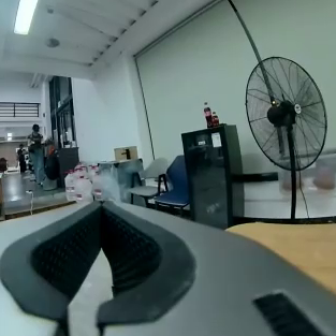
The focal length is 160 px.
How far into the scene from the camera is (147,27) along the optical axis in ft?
5.986

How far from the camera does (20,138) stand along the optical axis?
3855 millimetres

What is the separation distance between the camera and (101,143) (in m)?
3.139

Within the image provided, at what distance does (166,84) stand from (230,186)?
1.700 metres

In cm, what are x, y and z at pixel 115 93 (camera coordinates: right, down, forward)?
(-88.8, -134.3, 259.2)

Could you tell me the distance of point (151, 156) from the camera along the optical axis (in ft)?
8.750

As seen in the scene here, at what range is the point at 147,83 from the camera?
243.3cm

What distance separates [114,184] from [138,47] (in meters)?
2.240

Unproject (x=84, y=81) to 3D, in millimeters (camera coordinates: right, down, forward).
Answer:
(-1916, -2072, 3128)

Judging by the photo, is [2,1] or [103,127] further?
[103,127]

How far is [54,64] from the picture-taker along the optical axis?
6.816 feet

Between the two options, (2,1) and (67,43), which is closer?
(2,1)

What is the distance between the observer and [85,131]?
3468 mm

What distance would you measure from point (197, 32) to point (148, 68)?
969 mm

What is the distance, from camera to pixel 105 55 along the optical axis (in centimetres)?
242.1

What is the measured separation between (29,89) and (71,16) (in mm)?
4151

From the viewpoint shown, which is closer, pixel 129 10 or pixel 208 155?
pixel 208 155
